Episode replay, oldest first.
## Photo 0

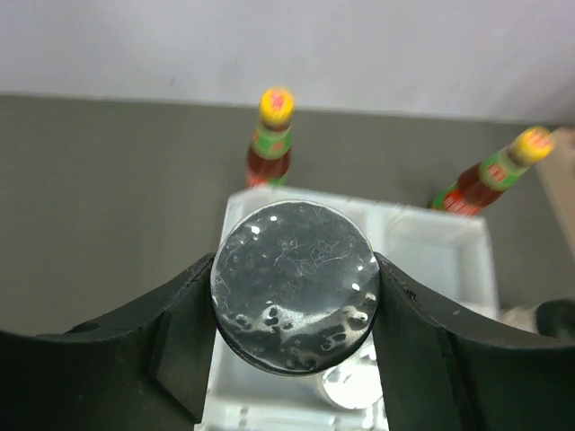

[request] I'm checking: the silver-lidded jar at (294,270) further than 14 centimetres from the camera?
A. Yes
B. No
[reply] B. No
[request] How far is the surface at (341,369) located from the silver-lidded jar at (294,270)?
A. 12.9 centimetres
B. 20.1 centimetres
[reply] B. 20.1 centimetres
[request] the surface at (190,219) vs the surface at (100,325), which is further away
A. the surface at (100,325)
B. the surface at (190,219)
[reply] B. the surface at (190,219)
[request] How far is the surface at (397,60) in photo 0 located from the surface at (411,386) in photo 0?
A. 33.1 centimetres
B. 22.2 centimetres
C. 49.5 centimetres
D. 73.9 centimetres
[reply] C. 49.5 centimetres
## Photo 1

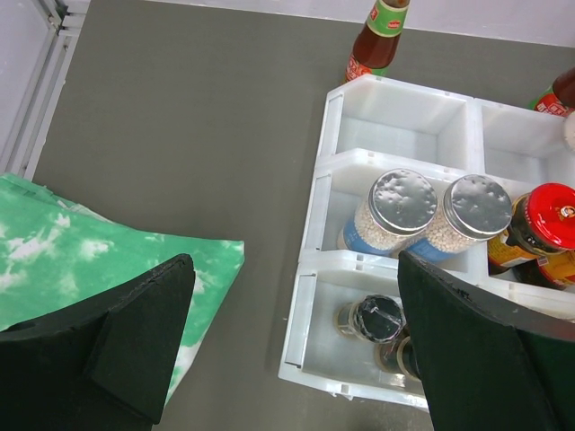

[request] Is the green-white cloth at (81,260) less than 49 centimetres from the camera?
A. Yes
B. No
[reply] A. Yes
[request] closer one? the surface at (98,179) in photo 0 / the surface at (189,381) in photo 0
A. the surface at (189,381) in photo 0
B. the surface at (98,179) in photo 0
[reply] A. the surface at (189,381) in photo 0
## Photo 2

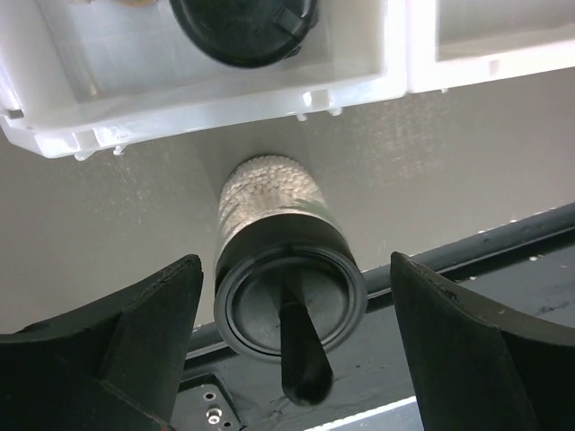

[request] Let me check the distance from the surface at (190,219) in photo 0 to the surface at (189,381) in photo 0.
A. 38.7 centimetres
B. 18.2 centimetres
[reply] A. 38.7 centimetres
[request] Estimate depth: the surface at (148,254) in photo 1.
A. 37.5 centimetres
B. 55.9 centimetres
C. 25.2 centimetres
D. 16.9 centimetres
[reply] A. 37.5 centimetres
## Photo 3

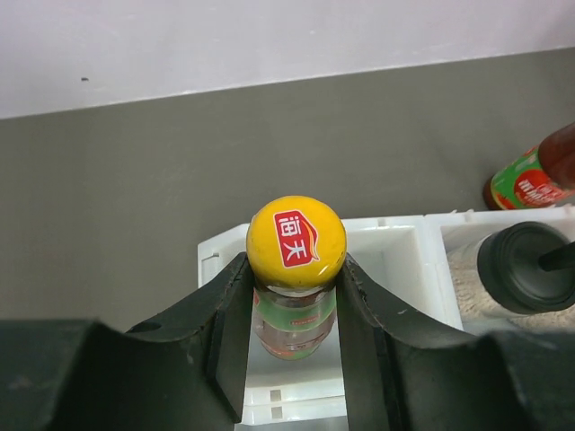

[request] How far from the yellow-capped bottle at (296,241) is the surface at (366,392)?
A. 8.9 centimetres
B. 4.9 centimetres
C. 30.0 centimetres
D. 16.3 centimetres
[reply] B. 4.9 centimetres
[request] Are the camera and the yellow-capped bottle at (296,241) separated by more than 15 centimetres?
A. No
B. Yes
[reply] A. No
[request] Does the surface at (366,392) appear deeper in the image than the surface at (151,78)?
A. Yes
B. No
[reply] B. No
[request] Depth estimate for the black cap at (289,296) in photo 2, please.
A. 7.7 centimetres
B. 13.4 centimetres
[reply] B. 13.4 centimetres
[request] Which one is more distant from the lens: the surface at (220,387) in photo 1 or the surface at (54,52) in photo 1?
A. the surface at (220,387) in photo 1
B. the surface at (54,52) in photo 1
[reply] B. the surface at (54,52) in photo 1
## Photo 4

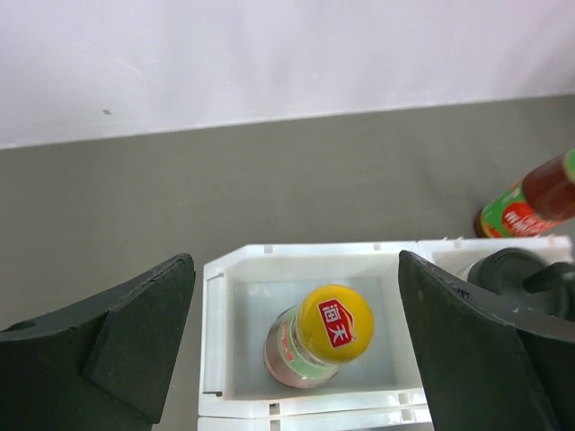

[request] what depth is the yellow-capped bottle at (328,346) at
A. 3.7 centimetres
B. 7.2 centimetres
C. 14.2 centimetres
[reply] C. 14.2 centimetres
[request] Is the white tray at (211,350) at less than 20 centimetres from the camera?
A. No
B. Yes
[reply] A. No
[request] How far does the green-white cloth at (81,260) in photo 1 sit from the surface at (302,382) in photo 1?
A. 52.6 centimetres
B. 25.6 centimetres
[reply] B. 25.6 centimetres
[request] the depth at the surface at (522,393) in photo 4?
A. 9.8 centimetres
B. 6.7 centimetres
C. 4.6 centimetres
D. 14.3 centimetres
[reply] B. 6.7 centimetres
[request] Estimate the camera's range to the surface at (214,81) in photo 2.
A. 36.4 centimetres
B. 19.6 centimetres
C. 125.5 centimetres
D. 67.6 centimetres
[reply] B. 19.6 centimetres
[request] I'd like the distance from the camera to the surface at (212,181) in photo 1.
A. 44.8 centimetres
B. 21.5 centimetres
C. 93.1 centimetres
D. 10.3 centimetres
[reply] A. 44.8 centimetres
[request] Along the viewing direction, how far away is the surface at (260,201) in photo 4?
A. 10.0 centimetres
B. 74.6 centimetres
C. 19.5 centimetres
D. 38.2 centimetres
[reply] D. 38.2 centimetres
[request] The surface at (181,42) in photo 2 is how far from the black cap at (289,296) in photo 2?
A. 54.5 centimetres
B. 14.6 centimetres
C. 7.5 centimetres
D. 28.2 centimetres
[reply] B. 14.6 centimetres
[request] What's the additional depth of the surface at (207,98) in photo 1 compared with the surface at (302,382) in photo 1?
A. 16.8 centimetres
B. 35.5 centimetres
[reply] A. 16.8 centimetres
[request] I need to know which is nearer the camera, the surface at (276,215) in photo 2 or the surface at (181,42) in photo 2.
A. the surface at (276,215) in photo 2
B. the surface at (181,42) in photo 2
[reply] A. the surface at (276,215) in photo 2
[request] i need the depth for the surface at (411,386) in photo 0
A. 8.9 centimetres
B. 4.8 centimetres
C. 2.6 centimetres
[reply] A. 8.9 centimetres
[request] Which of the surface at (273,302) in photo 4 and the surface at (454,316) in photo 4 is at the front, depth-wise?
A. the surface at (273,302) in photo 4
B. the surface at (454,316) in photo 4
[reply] B. the surface at (454,316) in photo 4
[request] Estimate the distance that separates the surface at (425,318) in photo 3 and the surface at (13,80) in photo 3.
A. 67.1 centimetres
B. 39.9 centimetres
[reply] B. 39.9 centimetres
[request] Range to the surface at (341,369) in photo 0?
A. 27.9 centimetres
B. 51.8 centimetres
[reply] A. 27.9 centimetres
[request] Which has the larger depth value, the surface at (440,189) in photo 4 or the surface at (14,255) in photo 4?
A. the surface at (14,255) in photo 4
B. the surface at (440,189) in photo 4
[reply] B. the surface at (440,189) in photo 4
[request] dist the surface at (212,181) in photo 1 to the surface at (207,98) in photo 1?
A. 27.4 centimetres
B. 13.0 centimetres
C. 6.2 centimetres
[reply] B. 13.0 centimetres
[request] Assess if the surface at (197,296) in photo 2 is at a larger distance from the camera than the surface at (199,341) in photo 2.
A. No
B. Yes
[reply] A. No
